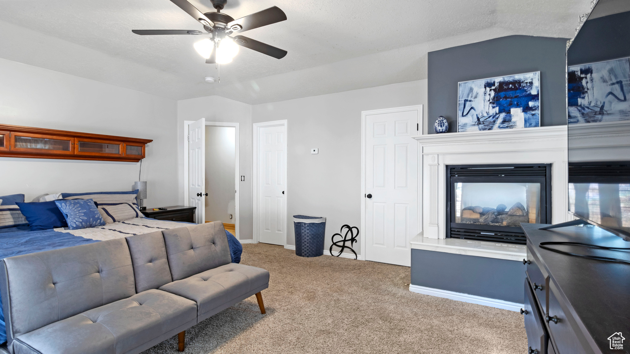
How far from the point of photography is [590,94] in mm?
1243

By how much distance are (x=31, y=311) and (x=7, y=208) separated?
226 centimetres

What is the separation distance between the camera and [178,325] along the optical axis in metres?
1.86

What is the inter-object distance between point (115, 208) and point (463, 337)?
3756mm

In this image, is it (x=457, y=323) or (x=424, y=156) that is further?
(x=424, y=156)

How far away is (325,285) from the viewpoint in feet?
10.9

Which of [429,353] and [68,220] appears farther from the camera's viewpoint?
[68,220]

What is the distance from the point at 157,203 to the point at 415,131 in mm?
3967

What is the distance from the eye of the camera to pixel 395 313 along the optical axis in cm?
264

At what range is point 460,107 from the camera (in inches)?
125

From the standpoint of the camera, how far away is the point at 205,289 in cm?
213

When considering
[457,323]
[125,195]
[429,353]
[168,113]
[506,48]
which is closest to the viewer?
[429,353]

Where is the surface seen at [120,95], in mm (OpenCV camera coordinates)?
(-2727, -1136, 4414)

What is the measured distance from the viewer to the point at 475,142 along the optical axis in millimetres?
3010

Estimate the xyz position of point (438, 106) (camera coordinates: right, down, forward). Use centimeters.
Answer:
(130, -74, 332)

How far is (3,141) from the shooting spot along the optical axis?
328 centimetres

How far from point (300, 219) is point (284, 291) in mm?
1490

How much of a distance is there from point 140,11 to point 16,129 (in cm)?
207

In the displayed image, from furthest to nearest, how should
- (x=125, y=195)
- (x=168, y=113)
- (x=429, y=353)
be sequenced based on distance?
1. (x=168, y=113)
2. (x=125, y=195)
3. (x=429, y=353)

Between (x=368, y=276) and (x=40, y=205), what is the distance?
11.6ft

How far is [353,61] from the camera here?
3.62 m

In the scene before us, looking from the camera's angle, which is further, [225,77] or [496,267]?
[225,77]

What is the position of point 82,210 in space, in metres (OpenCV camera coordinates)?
(-2.38, 0.34, 3.22)
